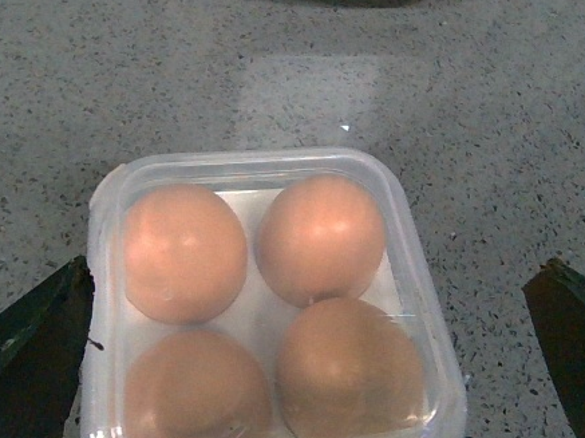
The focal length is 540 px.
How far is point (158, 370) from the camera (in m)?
0.13
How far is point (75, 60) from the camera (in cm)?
25.4
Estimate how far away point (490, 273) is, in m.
0.22
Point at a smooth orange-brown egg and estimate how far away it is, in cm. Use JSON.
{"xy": [320, 239], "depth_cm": 15.3}
